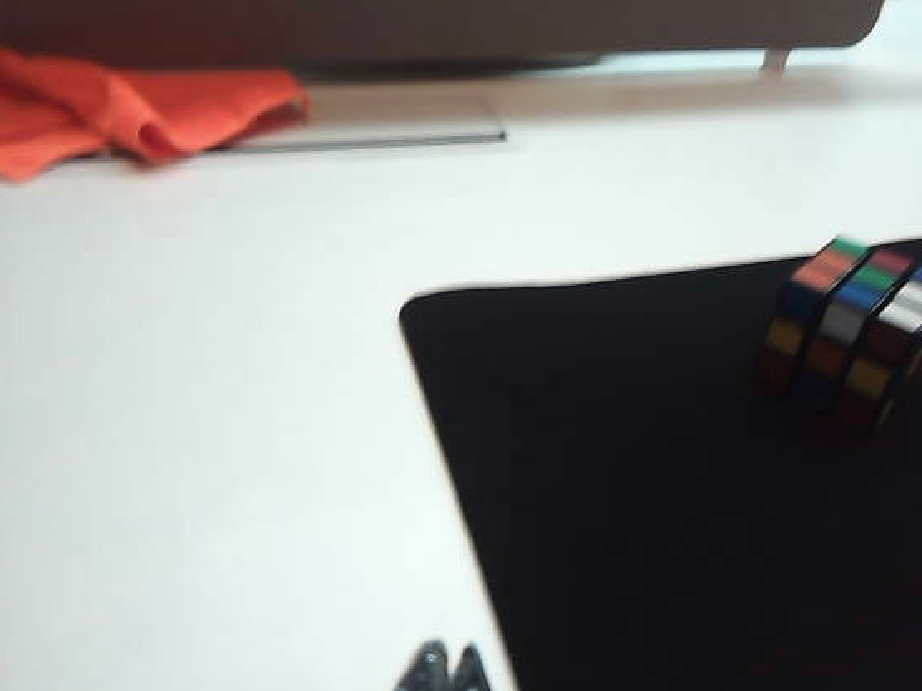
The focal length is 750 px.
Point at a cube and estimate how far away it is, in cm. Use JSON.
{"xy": [863, 311], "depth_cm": 30.6}
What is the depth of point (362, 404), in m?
0.332
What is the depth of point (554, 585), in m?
0.260
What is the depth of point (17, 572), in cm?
25.5
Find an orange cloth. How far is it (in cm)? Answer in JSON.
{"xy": [50, 108], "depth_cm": 53.3}
